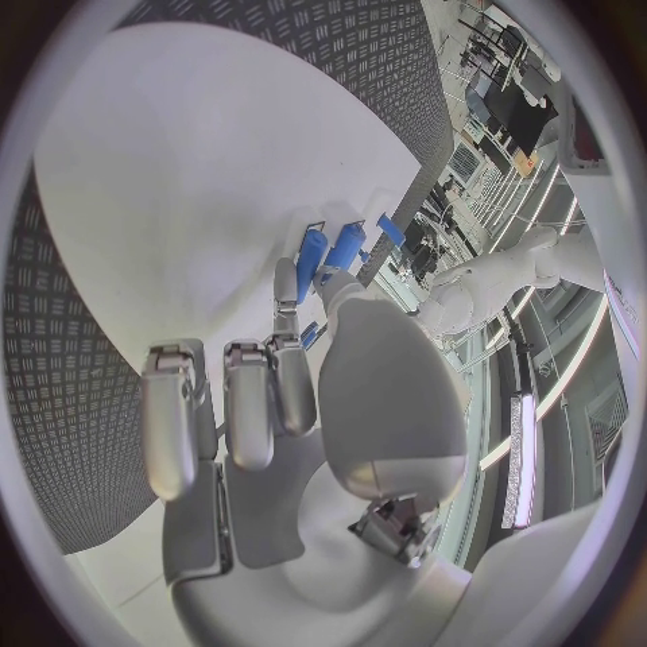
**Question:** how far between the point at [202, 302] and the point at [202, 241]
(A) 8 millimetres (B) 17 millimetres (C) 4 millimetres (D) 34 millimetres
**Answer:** D

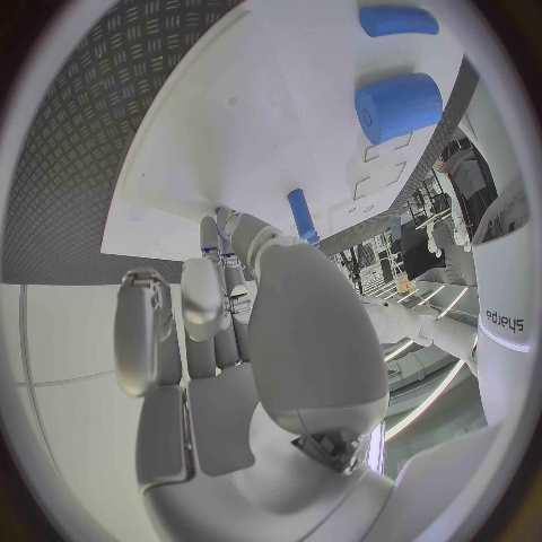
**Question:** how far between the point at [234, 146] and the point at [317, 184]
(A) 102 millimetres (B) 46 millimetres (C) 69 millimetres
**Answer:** A

